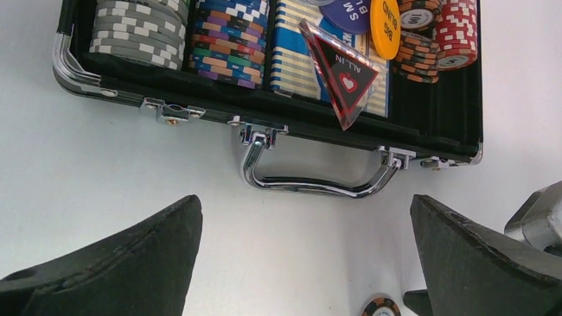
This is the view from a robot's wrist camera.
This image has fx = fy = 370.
Q1. how far is the case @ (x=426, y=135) off the gripper centerline, left or right? Reply in plain English.
A1. To be in line with the case, the fingertips should slide 8.6cm right.

Q2. What's the z-distance of the case from the camera? Reply in plain English.
A2. Seen from the camera, the case lies at a depth of 26.7cm.

